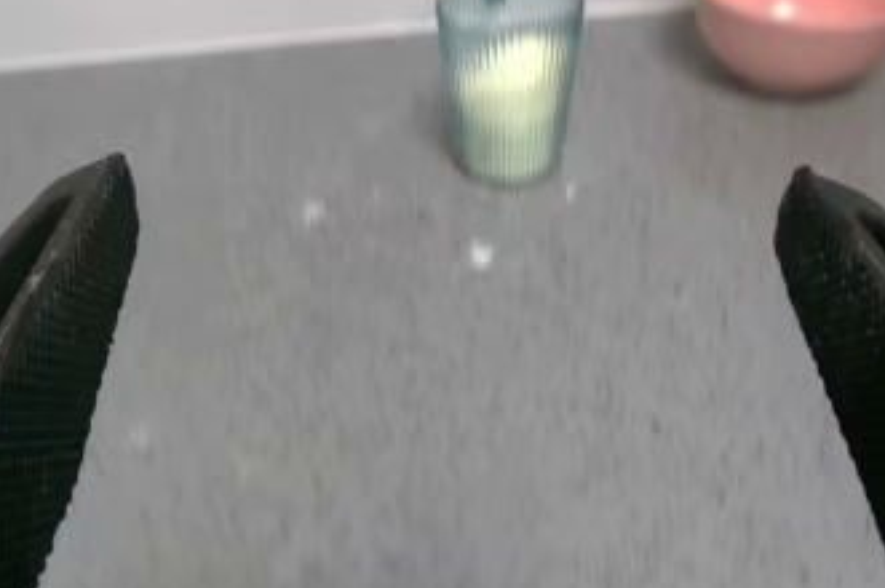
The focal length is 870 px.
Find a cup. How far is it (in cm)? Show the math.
Location: (506, 73)
Edge pixels: (442, 77), (573, 77)
Size in pixels = 573 - 442 = 131 px
Real size ≈ 7.6 cm
Depth = focal length × real size / size in pixels = 870 × 7.6 / 131 = 50.5 cm
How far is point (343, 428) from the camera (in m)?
0.408
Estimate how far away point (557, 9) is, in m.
0.501
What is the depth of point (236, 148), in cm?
59.3
